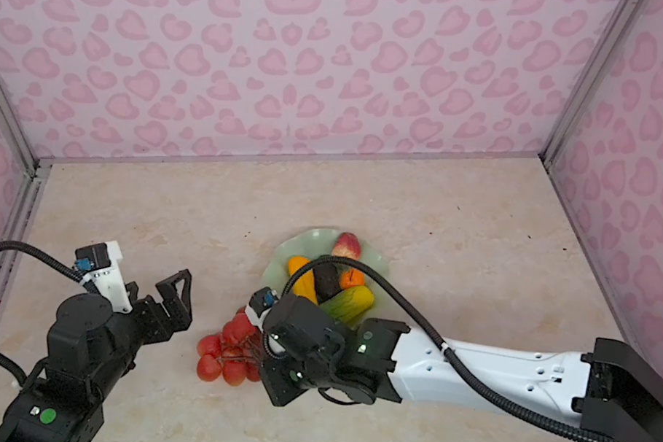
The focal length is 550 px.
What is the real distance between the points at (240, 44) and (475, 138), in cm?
57.8
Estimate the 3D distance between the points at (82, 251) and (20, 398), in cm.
17.4
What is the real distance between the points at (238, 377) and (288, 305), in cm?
24.1
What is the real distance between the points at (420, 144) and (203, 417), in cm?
76.7
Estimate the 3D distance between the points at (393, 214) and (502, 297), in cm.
26.6
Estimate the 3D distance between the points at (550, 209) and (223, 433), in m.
0.814
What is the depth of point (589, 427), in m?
0.427
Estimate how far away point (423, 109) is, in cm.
117.4
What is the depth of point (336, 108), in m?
1.171
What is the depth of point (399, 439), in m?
0.846
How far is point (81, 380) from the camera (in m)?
0.555
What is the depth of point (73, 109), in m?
1.165
